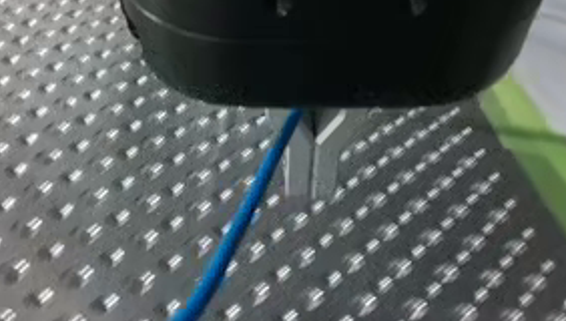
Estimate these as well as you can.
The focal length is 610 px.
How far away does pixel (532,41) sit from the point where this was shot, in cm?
In camera coordinates, pixel (532,41) has a depth of 50.6 cm.
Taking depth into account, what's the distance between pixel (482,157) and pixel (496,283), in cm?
The segment joining pixel (482,157) and pixel (496,283) has a length of 9.5 cm.
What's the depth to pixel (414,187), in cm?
In this image, the depth of pixel (414,187) is roughly 28.9 cm.
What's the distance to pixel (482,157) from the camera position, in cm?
Pixel (482,157) has a depth from the camera of 32.7 cm.
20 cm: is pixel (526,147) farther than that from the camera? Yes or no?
Yes.
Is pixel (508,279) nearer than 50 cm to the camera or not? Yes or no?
Yes.
